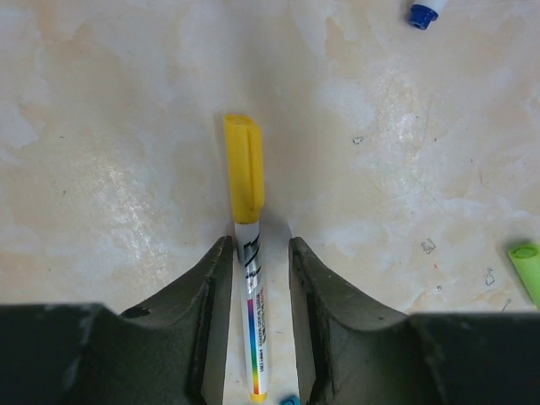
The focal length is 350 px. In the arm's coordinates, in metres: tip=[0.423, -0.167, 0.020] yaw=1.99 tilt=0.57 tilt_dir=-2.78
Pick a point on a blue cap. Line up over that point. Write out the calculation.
Blue cap: pixel (422, 16)
Spot straight below the gripper: (262, 246)
Gap right in the image ≈ 0.056 m
Gap up in the image ≈ 0.088 m
Image right, in the arm's axes = (cos(yaw), sin(yaw)) = (cos(1.99), sin(1.99)) = (-0.407, 0.913)
Image up, in the arm's axes = (-sin(yaw), cos(yaw)) = (-0.913, -0.407)
Move = gap right * image right + gap up * image up = 0.056 * (-0.407, 0.913) + 0.088 * (-0.913, -0.407) = (-0.103, 0.015) m
Target = tip + move = (0.423, -0.167) + (-0.103, 0.015) = (0.320, -0.152) m
Length of the move = sqrt((-0.103)^2 + 0.015^2) = 0.104 m
Already lined up (within 0.02 m)? 0.104 >= 0.02, so no
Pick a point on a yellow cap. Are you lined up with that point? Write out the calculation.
Yellow cap: pixel (244, 143)
Spot straight below the gripper: (262, 246)
Gap right in the image ≈ -0.006 m
Gap up in the image ≈ 0.045 m
Image right, in the arm's axes = (cos(yaw), sin(yaw)) = (cos(1.99), sin(1.99)) = (-0.407, 0.913)
Image up, in the arm's axes = (-sin(yaw), cos(yaw)) = (-0.913, -0.407)
Move = gap right * image right + gap up * image up = -0.006 * (-0.407, 0.913) + 0.045 * (-0.913, -0.407) = (-0.039, -0.024) m
Target = tip + move = (0.423, -0.167) + (-0.039, -0.024) = (0.384, -0.191) m
Length of the move = sqrt((-0.039)^2 + (-0.024)^2) = 0.046 m
Lined up (within 0.02 m)? 0.046 >= 0.02, so no
